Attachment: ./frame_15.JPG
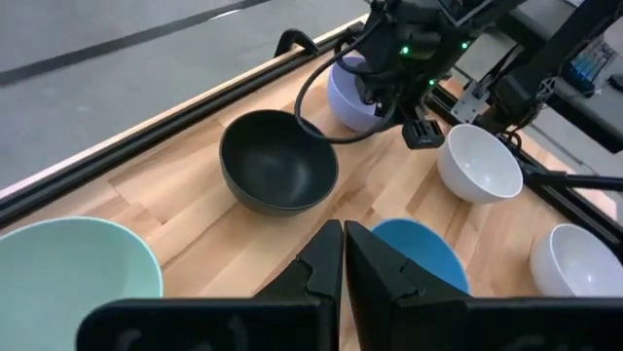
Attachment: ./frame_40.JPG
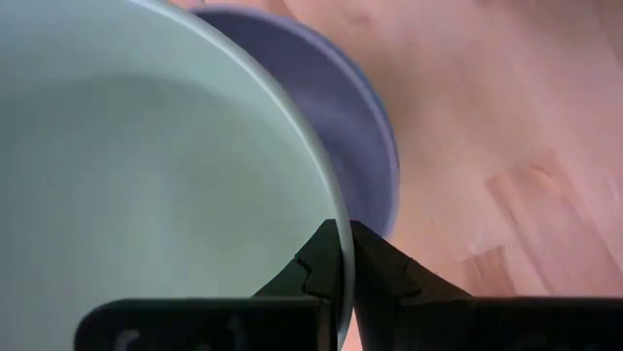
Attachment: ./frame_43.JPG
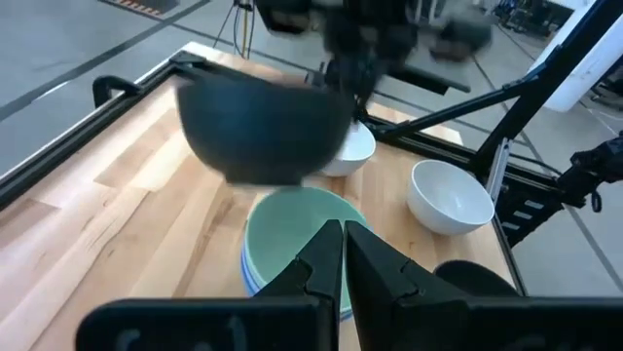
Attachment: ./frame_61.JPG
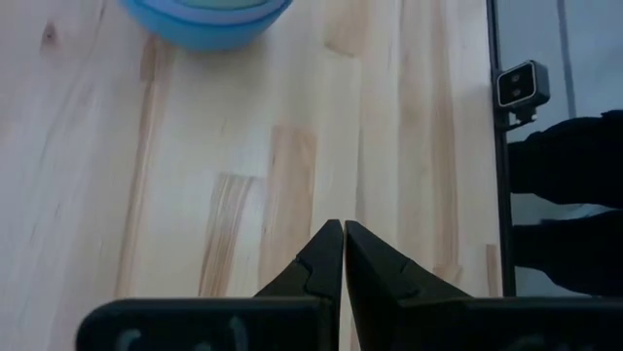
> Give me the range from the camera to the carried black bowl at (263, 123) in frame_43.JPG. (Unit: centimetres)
21.1
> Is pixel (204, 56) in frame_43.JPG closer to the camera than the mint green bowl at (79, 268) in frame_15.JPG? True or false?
false
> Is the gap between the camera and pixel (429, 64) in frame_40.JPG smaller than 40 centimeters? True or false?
true
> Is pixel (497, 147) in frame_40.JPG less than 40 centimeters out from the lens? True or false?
true
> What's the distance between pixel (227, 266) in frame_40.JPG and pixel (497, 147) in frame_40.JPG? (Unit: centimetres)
17.4
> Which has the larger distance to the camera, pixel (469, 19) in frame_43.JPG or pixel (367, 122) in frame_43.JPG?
pixel (367, 122) in frame_43.JPG
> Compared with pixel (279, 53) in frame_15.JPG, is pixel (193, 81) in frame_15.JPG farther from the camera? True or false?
true
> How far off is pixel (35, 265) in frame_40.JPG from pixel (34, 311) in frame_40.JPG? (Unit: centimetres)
1.9
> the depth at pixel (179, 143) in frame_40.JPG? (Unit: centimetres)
12.3
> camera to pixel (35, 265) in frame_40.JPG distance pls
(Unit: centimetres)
12.8
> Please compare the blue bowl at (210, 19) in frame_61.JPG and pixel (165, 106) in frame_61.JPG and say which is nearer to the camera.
blue bowl at (210, 19) in frame_61.JPG
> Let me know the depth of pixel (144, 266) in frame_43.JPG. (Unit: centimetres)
37.4
